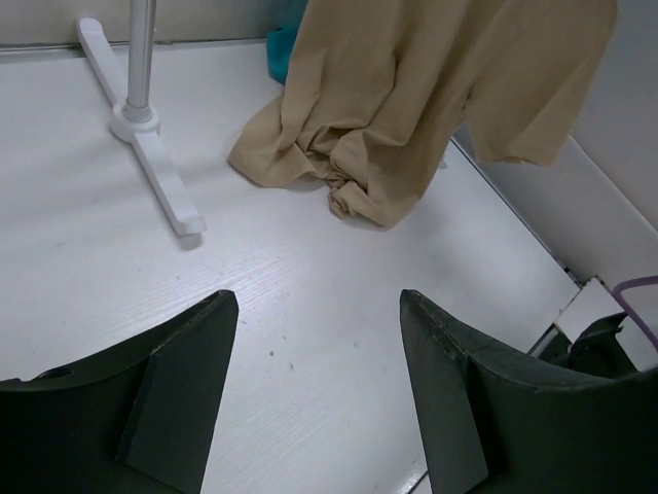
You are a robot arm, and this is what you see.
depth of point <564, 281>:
733 millimeters.
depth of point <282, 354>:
456 millimeters.
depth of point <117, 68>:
543 millimeters.
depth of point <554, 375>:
69 millimeters.
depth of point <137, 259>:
445 millimeters.
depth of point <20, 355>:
359 millimeters.
